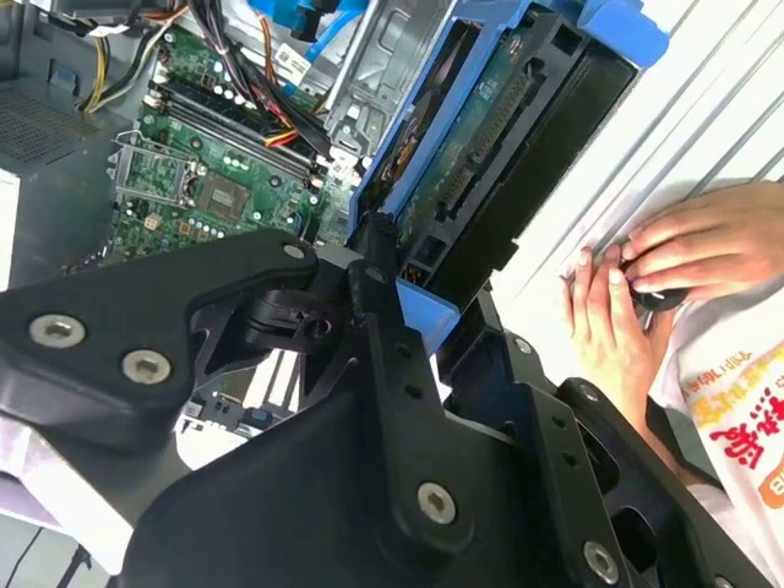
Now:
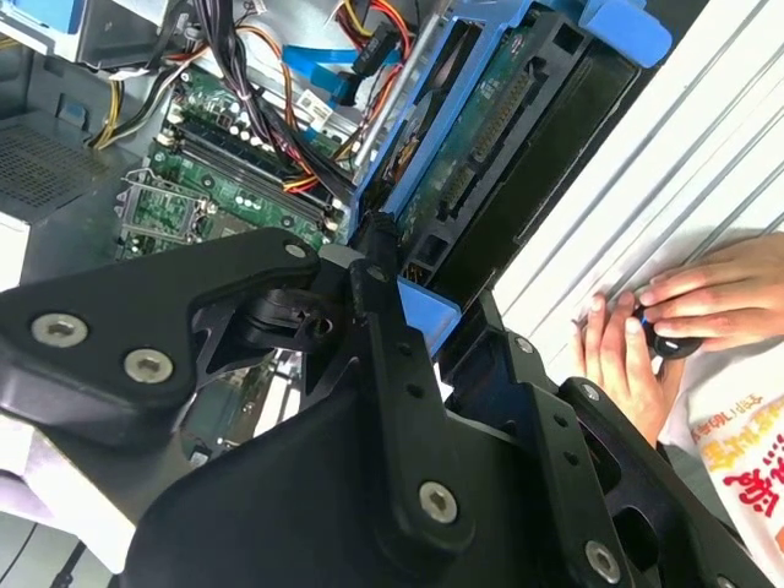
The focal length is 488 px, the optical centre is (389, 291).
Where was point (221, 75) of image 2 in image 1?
[201, 33]
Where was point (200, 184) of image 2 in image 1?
[189, 146]
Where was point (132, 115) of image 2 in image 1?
[120, 78]
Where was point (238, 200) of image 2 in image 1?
[226, 160]
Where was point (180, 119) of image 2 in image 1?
[165, 79]
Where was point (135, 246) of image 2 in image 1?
[129, 210]
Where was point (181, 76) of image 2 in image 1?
[165, 37]
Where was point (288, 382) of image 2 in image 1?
hidden
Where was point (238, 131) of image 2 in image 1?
[222, 91]
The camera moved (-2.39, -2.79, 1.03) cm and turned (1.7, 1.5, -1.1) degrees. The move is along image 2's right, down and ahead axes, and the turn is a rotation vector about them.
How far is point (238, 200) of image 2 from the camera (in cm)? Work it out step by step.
Match in image 1: (226, 160)
Lens distortion: small
With the camera's turn undone = (226, 160) rotated by (-1.7, -1.5, 1.1) degrees = (215, 171)
Parallax in y = 171 − 200 = -29 px
Pixels from centre = 171 − 291 = -120 px
Depth = (focal length × move down − pixels from centre × move ahead) ÷ parallax = (488 × (-2.79) − (-120) × 1.03) ÷ (-29) = (-1361.52 − (-123.6)) ÷ (-29) = -1237.92 ÷ (-29) = 42.7 cm
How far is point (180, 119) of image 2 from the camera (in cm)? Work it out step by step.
Match in image 1: (165, 79)
Lens distortion: small
With the camera's turn undone = (165, 79) rotated by (-1.7, -1.5, 1.1) degrees = (156, 89)
Parallax in y = 89 − 119 = -30 px
Pixels from centre = 89 − 291 = -202 px
Depth = (focal length × move down − pixels from centre × move ahead) ÷ parallax = (488 × (-2.79) − (-202) × 1.03) ÷ (-30) = (-1361.52 − (-208.06)) ÷ (-30) = -1153.46 ÷ (-30) = 38.4 cm
